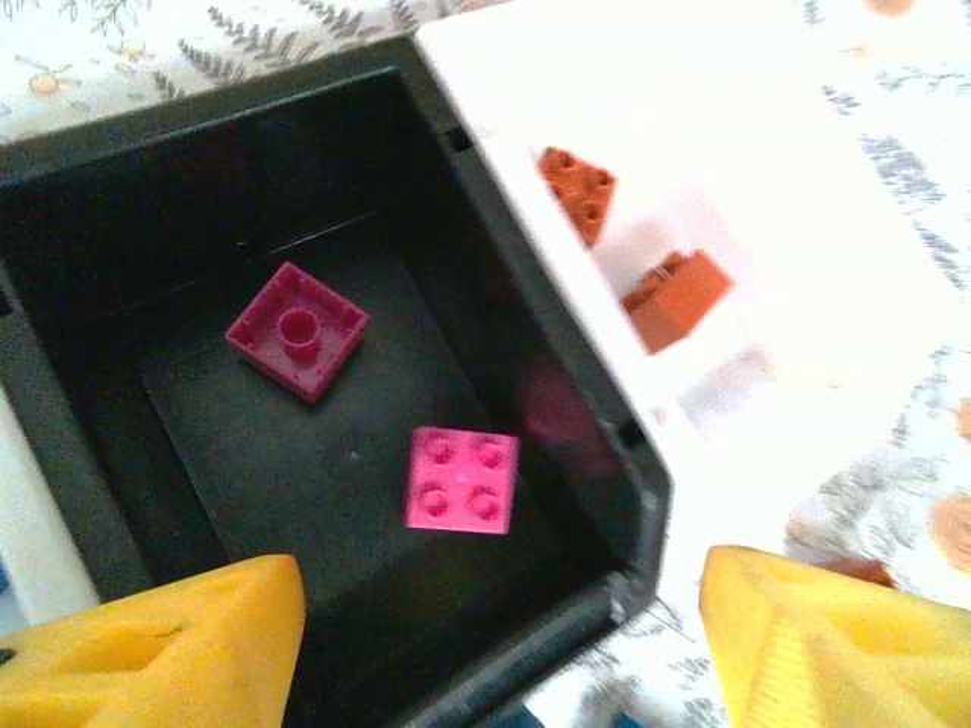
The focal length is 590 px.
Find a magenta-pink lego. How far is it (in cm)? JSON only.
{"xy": [298, 332], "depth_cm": 19.4}
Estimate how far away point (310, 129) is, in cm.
16.1
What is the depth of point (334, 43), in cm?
24.4
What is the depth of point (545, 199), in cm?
15.9
